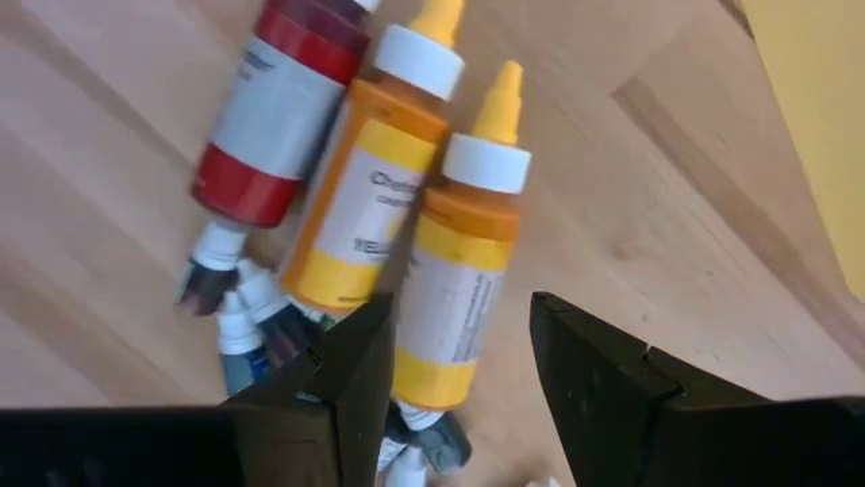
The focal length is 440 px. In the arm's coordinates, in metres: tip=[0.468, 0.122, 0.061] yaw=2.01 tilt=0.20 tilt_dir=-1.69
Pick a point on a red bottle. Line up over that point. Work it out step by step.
Red bottle: pixel (311, 39)
Going straight down, the gripper lands at: (480, 272)
Offset right in the picture ≈ -0.053 m
Offset up in the picture ≈ 0.070 m
Picture right, in the arm's axes = (cos(yaw), sin(yaw)) = (cos(2.01), sin(2.01)) = (-0.425, 0.905)
Picture up, in the arm's axes = (-sin(yaw), cos(yaw)) = (-0.905, -0.425)
Move = offset right * picture right + offset up * picture up = -0.053 * (-0.425, 0.905) + 0.070 * (-0.905, -0.425) = (-0.041, -0.078) m
Goal = tip + move = (0.468, 0.122) + (-0.041, -0.078) = (0.427, 0.044) m
Distance to move = sqrt((-0.041)^2 + (-0.078)^2) = 0.088 m
Lined up to begin with (within 0.02 m)? 0.088 >= 0.02, so no
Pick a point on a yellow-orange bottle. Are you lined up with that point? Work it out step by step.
Yellow-orange bottle: pixel (469, 214)
Going straight down, the gripper lands at: (480, 272)
Offset right in the picture ≈ -0.004 m
Offset up in the picture ≈ 0.018 m
Picture right, in the arm's axes = (cos(yaw), sin(yaw)) = (cos(2.01), sin(2.01)) = (-0.425, 0.905)
Picture up, in the arm's axes = (-sin(yaw), cos(yaw)) = (-0.905, -0.425)
Move = offset right * picture right + offset up * picture up = -0.004 * (-0.425, 0.905) + 0.018 * (-0.905, -0.425) = (-0.015, -0.011) m
Goal = tip + move = (0.468, 0.122) + (-0.015, -0.011) = (0.453, 0.111) m
Distance to move = sqrt((-0.015)^2 + (-0.011)^2) = 0.019 m
Lined up (within 0.02 m)? 0.019 < 0.02, so yes
